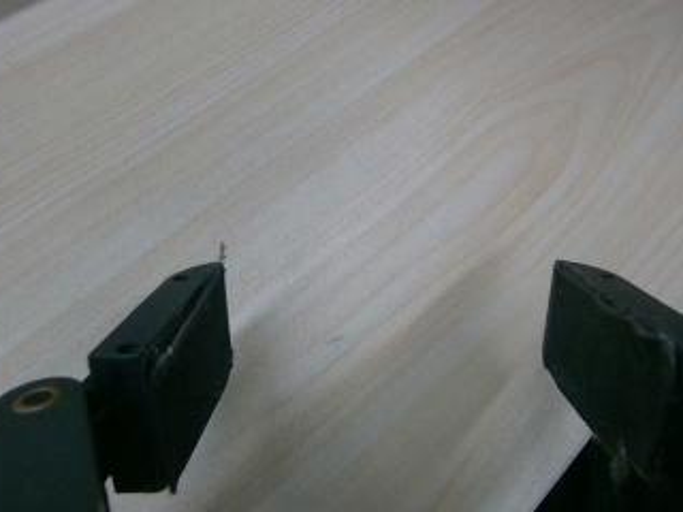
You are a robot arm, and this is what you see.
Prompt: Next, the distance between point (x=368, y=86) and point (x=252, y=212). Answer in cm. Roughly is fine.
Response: 6 centimetres.

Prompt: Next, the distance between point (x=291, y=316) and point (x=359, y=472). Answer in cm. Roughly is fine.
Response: 4 centimetres.

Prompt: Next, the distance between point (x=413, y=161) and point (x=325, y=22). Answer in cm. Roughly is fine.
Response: 6 centimetres.

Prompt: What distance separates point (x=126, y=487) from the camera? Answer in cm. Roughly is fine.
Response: 7 centimetres.

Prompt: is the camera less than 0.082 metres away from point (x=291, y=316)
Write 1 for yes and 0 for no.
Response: 0

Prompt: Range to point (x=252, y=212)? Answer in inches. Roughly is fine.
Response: 5 inches.

